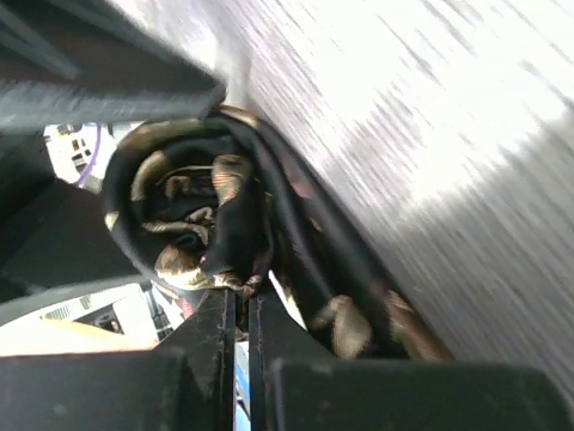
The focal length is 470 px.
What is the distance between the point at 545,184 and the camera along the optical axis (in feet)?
0.206

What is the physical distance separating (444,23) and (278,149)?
0.066m

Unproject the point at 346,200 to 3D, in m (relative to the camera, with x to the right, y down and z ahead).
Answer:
(0.014, -0.003, 0.110)

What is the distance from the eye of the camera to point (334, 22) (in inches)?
3.48

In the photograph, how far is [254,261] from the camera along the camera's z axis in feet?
0.413

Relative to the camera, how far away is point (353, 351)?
0.104 m

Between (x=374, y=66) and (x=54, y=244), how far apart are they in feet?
0.499

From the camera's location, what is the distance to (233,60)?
13.6 centimetres

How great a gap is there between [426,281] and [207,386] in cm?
4.9

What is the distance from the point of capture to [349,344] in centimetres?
10.5

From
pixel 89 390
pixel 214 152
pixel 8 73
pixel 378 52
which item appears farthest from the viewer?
pixel 214 152

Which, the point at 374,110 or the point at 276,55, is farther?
the point at 276,55

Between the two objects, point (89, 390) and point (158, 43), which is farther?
point (158, 43)

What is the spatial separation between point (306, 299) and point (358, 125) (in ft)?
0.150

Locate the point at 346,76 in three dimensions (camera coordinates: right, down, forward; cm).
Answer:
(1.1, -2.7, 9.2)

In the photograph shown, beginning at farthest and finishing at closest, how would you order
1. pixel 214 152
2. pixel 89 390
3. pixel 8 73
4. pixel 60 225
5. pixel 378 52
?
pixel 60 225 → pixel 214 152 → pixel 8 73 → pixel 378 52 → pixel 89 390

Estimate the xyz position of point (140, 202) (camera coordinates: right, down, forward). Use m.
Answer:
(-0.044, -0.004, 0.139)

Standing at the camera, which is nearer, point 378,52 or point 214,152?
point 378,52

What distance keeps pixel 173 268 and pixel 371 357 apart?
59 mm

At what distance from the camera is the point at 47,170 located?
7.97 inches

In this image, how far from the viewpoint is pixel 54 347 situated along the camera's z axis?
530 millimetres

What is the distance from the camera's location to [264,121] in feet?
0.434
